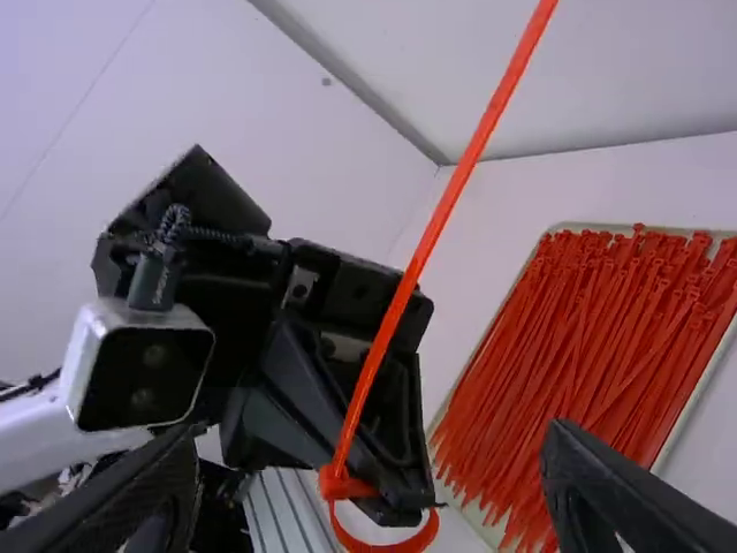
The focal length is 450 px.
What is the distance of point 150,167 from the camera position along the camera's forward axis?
775 millimetres

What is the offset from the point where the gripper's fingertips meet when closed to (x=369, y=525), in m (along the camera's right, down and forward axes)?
(-0.002, 0.289, 0.502)

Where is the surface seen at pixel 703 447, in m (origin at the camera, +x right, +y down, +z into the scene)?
(0.266, 0.132, 0.357)

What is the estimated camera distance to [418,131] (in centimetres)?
95.2

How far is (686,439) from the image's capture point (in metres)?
0.367

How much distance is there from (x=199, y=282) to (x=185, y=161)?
81 mm

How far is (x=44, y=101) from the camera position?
70.3 cm

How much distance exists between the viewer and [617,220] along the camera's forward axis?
542mm

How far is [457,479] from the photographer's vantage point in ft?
1.708

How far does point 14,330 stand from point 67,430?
1.998ft

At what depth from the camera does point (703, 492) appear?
342 mm

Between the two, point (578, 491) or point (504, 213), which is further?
point (504, 213)

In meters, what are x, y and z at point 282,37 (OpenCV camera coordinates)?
(-0.162, -0.452, 0.830)

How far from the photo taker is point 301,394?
0.160 m

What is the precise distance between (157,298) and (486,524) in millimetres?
437

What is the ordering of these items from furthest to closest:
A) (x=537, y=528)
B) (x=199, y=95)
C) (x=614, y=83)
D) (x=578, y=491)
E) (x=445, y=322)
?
(x=199, y=95), (x=445, y=322), (x=614, y=83), (x=537, y=528), (x=578, y=491)

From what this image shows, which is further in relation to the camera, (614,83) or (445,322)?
(445,322)

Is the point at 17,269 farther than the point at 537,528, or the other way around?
the point at 17,269

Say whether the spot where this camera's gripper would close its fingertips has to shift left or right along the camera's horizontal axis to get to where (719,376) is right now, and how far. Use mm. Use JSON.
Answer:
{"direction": "right", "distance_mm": 291}

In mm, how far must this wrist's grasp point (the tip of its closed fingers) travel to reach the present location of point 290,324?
86

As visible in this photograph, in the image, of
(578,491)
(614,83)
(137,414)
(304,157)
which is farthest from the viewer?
(304,157)

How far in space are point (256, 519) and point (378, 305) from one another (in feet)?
2.308

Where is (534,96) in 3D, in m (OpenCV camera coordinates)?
(0.238, -0.268, 0.648)

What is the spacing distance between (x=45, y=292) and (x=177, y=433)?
82.6cm

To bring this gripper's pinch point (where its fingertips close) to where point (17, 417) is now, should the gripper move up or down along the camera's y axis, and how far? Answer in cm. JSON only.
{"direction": "down", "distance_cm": 4.7}

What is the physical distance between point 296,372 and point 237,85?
0.784m

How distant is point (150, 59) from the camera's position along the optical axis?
0.750m
